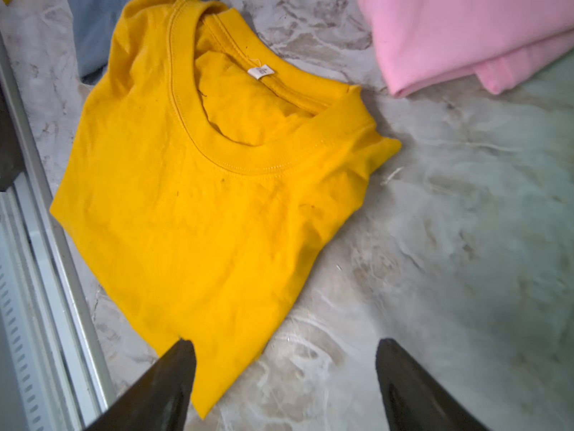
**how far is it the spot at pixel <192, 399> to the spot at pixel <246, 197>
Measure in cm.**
Somewhere around 15.7cm.

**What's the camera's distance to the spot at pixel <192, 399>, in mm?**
193mm or so.

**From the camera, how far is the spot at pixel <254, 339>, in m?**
0.170m, roughly.

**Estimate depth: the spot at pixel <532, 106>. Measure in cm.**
Roughly 13.6cm.

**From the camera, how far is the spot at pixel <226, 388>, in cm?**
18.0cm or so.

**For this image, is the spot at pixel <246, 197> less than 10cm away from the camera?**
No.

